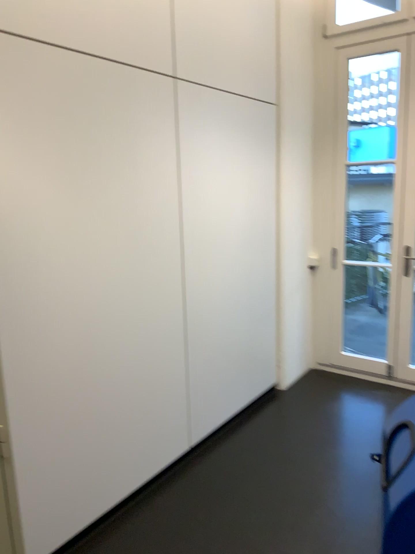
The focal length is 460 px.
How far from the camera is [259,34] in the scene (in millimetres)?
3037

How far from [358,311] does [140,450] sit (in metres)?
2.61

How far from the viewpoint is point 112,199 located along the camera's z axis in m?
2.11

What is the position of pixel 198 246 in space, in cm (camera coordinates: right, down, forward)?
(-5, -14, 269)

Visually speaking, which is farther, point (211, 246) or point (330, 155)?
point (330, 155)

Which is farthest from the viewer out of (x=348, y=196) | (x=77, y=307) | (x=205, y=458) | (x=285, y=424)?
(x=348, y=196)

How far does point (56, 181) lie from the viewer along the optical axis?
6.04 feet

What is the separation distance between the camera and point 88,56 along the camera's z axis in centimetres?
193

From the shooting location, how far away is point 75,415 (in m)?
2.03

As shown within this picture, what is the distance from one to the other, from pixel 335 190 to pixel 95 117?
226cm

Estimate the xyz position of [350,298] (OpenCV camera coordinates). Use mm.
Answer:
(1331, 257, 4258)

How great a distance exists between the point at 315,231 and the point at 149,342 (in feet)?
6.16

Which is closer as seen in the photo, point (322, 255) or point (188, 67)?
point (188, 67)

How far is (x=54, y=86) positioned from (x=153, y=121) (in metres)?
0.61

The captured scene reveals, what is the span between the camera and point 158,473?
2.51 metres

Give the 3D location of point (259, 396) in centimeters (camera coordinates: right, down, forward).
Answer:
(38, 91, 334)

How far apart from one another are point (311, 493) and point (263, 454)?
0.42 m

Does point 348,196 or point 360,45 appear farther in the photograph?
point 348,196

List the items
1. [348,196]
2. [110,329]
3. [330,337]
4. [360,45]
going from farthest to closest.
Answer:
[348,196] > [330,337] > [360,45] > [110,329]

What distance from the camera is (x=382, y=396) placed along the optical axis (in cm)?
347

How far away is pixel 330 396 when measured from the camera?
11.4 feet

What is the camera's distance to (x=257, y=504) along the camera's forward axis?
2.30 m

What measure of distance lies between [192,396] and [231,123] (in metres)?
1.69
